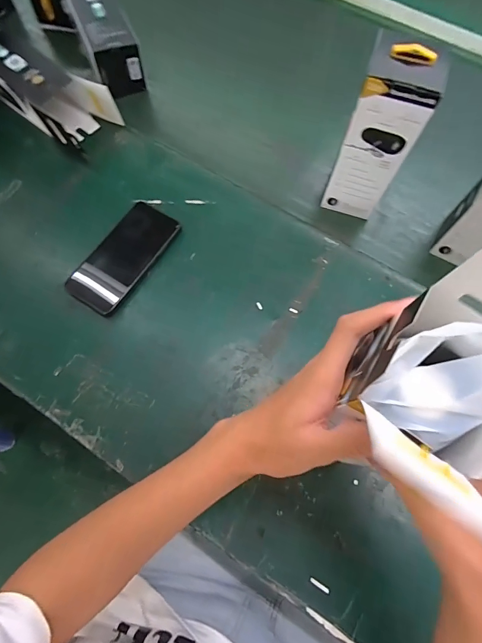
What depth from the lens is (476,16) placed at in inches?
44.93

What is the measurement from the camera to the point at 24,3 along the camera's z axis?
0.701 meters

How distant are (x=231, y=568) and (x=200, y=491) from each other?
23.8 cm

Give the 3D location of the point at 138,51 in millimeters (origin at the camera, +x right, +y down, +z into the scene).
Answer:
(-166, -434, 565)

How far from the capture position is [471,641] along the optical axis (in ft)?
0.743

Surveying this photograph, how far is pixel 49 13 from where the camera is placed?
66.5 centimetres

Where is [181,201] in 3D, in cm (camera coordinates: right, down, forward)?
(-8.8, -17.8, 52.1)

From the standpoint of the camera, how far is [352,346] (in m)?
0.250

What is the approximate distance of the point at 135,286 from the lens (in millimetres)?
465

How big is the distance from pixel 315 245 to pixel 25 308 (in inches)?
15.59

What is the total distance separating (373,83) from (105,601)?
1.810ft

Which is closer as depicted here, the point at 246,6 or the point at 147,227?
the point at 147,227

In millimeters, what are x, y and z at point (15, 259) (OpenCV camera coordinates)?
(-305, -83, 476)

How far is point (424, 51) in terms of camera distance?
1.146ft

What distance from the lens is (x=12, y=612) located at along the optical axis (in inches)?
10.59

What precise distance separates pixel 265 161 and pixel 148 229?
401mm

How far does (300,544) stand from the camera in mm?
373

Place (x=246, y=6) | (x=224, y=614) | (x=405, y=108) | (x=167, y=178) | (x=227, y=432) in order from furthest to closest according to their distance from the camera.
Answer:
(x=246, y=6)
(x=167, y=178)
(x=224, y=614)
(x=405, y=108)
(x=227, y=432)

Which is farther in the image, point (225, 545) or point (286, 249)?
point (286, 249)

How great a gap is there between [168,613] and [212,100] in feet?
2.809

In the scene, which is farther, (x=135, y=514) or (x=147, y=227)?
(x=147, y=227)

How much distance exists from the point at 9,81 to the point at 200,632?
76.4 cm

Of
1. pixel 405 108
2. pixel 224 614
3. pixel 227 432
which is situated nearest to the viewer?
pixel 227 432
